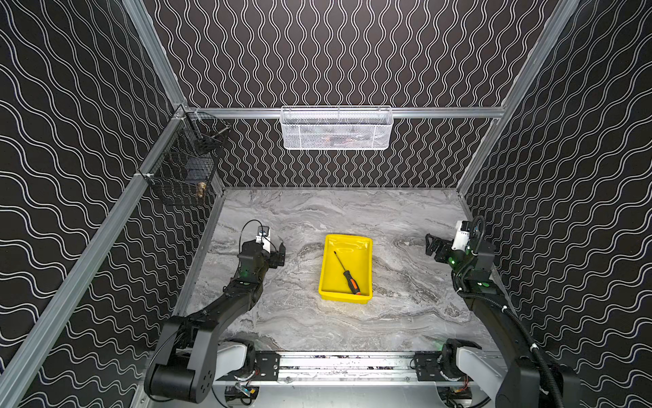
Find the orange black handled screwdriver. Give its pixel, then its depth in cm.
(353, 284), 89.3 cm
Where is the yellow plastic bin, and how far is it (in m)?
(355, 253), 1.007 m
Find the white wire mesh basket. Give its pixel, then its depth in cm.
(346, 128), 61.5 cm
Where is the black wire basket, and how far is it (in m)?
(182, 173), 0.954 m
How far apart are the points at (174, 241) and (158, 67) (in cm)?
58.0
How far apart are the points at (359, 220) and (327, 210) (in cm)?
15.4
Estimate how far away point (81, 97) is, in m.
0.554
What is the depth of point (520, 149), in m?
0.888
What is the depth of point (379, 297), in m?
0.897
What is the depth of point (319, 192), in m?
1.216
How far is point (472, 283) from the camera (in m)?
0.619
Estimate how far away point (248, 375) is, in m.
0.711
